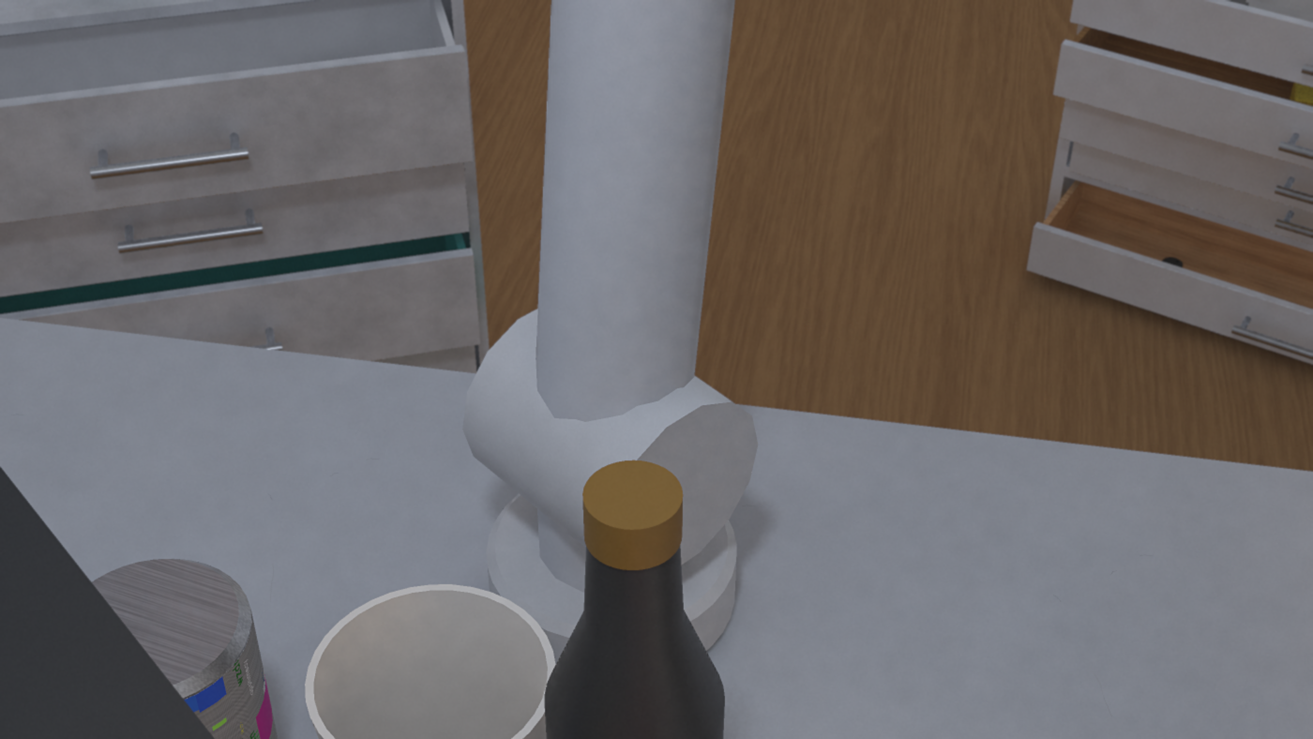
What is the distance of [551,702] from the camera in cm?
58.5

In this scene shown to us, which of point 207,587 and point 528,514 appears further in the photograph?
point 528,514

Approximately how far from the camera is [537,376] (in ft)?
2.378

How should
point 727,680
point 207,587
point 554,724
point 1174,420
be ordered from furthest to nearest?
point 1174,420
point 727,680
point 207,587
point 554,724

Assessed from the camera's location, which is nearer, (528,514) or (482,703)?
(482,703)

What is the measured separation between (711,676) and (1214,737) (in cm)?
28.3

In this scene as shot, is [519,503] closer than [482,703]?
No

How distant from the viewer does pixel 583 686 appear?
56.8 centimetres

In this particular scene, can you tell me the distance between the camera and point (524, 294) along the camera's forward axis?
2361mm

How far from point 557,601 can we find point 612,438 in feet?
0.328

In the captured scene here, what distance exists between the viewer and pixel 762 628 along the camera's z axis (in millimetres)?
803

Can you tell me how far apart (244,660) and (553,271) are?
18.5 centimetres

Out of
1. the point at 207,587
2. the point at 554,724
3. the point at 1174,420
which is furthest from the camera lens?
the point at 1174,420

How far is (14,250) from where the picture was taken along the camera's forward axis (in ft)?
5.473

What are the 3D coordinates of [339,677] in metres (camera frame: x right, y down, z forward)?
(-0.117, 0.114, 0.662)

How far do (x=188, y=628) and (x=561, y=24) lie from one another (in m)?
0.258

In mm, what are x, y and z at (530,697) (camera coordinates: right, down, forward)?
(-47, 123, 674)

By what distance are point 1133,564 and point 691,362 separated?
25.5 centimetres

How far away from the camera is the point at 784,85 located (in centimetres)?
277.3

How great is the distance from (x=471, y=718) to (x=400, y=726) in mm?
28

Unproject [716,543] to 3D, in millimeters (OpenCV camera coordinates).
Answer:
(26, 77, 795)

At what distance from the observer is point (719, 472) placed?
0.742m

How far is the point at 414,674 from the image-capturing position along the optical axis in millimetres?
691
